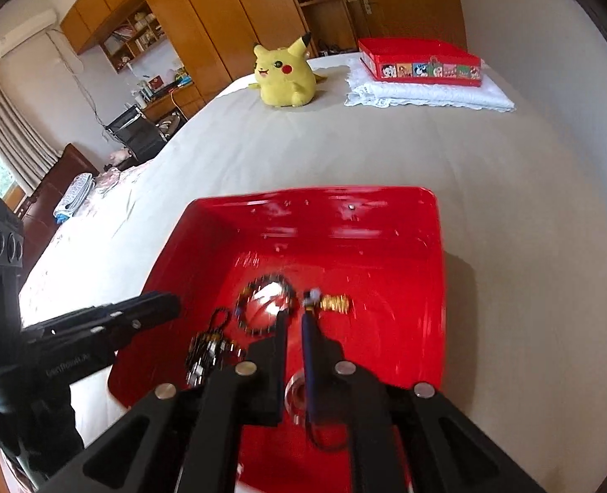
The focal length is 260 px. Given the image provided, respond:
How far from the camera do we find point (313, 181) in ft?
1.07

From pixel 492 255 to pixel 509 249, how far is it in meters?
0.02

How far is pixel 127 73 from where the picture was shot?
77.10 inches

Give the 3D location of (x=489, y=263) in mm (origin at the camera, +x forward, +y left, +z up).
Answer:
(194, -174, -14)

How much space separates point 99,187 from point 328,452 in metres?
2.38

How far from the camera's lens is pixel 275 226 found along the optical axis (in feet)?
0.89

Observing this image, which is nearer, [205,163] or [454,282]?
[454,282]

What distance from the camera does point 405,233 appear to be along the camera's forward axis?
0.742 feet

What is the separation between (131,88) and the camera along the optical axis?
209.3cm

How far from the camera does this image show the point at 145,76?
2129 mm

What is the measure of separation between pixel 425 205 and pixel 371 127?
246 mm

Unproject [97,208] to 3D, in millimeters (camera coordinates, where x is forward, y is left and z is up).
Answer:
(1467, 1565, 314)

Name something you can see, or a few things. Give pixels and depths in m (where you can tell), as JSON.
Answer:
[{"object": "red tin box", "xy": [421, 65], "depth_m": 0.369}, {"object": "red tray", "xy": [417, 284], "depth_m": 0.206}, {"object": "white lace cloth", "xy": [429, 94]}, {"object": "yellow Pikachu plush", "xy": [285, 77], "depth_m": 0.425}, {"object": "gold tassel", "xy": [335, 304], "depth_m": 0.216}, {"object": "beaded bracelet", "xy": [265, 307]}]

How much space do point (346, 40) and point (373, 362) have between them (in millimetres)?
2224

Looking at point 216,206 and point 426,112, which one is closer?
point 216,206

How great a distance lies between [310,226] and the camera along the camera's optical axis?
0.26m

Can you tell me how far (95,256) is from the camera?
41.5 centimetres

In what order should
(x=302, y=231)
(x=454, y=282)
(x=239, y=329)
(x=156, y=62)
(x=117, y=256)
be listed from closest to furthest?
(x=454, y=282) → (x=239, y=329) → (x=302, y=231) → (x=117, y=256) → (x=156, y=62)
